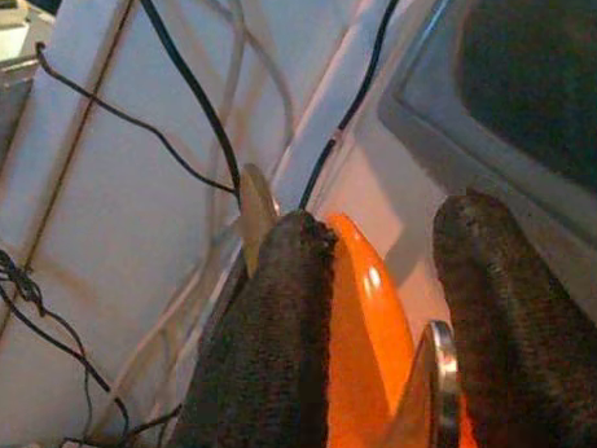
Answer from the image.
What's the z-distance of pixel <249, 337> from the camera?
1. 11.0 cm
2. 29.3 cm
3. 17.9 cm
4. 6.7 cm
4
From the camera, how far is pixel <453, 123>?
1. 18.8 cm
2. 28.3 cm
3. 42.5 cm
2
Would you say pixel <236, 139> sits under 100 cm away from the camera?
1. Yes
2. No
1
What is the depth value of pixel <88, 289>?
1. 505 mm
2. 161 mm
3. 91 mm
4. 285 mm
1
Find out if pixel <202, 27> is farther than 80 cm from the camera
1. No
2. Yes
1
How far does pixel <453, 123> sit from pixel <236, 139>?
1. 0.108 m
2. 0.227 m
2
